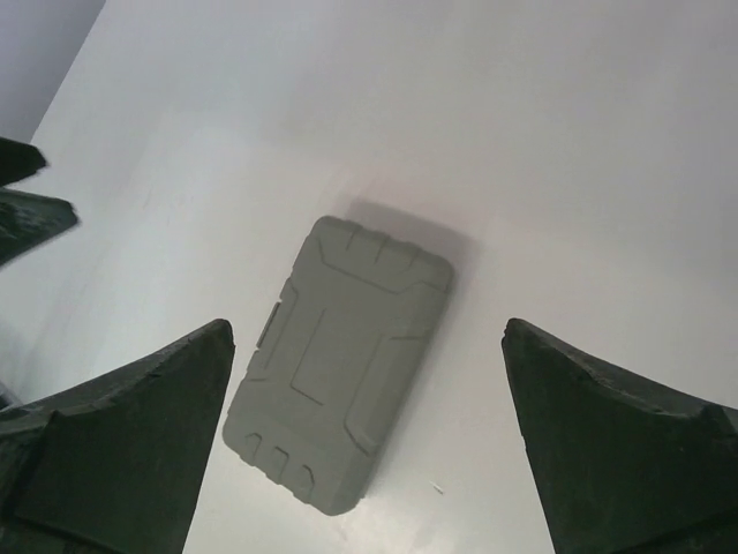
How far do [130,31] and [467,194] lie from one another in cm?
49.2

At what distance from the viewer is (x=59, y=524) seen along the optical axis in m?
0.068

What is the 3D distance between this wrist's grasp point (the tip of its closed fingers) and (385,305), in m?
0.173

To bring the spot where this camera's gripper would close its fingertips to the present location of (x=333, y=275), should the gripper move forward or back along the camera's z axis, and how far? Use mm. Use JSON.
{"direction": "forward", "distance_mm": 192}

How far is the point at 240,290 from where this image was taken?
424 mm

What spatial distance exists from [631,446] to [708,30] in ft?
1.285

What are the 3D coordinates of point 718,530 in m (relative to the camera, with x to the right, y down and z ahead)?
(0.048, 0.035, 0.062)

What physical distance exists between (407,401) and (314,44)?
0.361 metres

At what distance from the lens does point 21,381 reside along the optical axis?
1.643 ft

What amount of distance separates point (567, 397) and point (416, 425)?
25.8cm

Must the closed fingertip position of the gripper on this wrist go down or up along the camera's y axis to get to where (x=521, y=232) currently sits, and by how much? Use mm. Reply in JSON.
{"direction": "up", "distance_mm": 51}

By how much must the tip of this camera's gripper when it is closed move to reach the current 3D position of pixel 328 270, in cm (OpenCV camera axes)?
(-3.2, -2.1, 19.4)

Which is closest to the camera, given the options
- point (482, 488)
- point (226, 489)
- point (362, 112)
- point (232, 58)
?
point (482, 488)

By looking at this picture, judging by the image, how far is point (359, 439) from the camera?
309 mm

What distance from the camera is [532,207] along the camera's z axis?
1.146 feet

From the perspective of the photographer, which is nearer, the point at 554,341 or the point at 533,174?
the point at 554,341

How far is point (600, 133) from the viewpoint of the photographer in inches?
13.53

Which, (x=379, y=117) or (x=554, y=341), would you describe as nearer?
(x=554, y=341)

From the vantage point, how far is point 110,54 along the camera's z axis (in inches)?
22.32

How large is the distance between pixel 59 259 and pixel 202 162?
215 mm

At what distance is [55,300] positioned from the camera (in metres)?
0.508

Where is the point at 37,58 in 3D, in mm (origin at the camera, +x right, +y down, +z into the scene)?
(-454, -295, 604)

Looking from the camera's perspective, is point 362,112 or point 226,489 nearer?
point 226,489

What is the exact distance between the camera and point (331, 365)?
1.072 feet

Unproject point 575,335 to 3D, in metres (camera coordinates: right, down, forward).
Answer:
(0.145, 0.042, 0.320)

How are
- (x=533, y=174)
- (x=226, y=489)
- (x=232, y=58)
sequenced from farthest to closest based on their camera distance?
(x=232, y=58), (x=226, y=489), (x=533, y=174)

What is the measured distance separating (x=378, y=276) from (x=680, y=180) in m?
0.226
